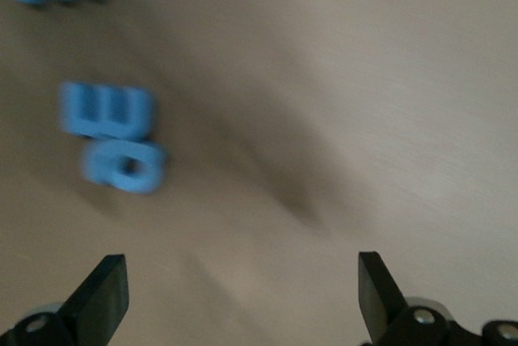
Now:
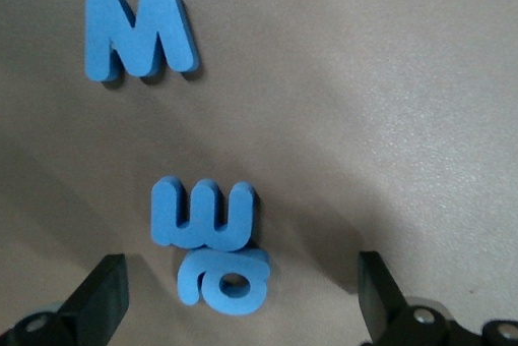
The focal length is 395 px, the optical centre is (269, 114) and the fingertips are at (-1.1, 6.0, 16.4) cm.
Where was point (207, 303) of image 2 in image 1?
[107, 180]
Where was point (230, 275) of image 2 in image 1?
[128, 159]
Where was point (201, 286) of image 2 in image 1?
[102, 166]
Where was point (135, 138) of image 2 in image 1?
[48, 45]
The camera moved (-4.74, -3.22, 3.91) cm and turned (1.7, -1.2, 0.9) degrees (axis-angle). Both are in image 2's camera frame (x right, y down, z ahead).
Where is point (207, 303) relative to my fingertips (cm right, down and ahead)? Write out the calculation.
Match in image 1: (107, 180)
Lens distortion: small
With the camera's turn undone = (107, 180) rotated by (-1.7, 1.2, -0.9) degrees = (117, 194)
Shift in y = 194 − 303 = -109 px
Pixels from centre = 194 − 114 = 80 px
Depth = (focal length × move down − pixels from centre × move ahead) ÷ shift = (395 × (-3.22) − 80 × 3.91) ÷ (-109) = (-1271.9 − 312.8) ÷ (-109) = -1584.7 ÷ (-109) = 14.5 cm
Right of the camera = (x − centre x) × depth ÷ focal length = (207 − 269) × 14.5 ÷ 395 = -2.3 cm
Down from the camera = (y − centre y) × depth ÷ focal length = (303 − 114) × 14.5 ÷ 395 = 6.9 cm
Offset = (right, down, depth) − fingertips = (-2.3, 6.9, 14.5) − (-1.1, 6.0, 16.4) = (-1.2, 0.9, -1.9) cm
If I closed now, would that point be between the fingertips? yes
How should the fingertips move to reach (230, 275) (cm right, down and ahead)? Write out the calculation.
Match in image 1: (128, 159)
Lens distortion: small
With the camera's turn undone = (128, 159) rotated by (-1.7, 1.2, -0.9) degrees = (138, 173)
Shift in y = 173 − 275 = -102 px
Pixels from centre = 173 − 114 = 59 px
Depth = (focal length × move down − pixels from centre × move ahead) ÷ shift = (395 × (-3.22) − 59 × 3.91) ÷ (-102) = (-1271.9 − 230.69) ÷ (-102) = -1502.59 ÷ (-102) = 14.7 cm
Right of the camera = (x − centre x) × depth ÷ focal length = (230 − 269) × 14.7 ÷ 395 = -1.5 cm
Down from the camera = (y − centre y) × depth ÷ focal length = (275 − 114) × 14.7 ÷ 395 = 6.0 cm
Offset = (right, down, depth) − fingertips = (-1.5, 6.0, 14.7) − (-1.1, 6.0, 16.4) = (-0.4, 0.0, -1.7) cm
If I closed now, would that point be between the fingertips? yes
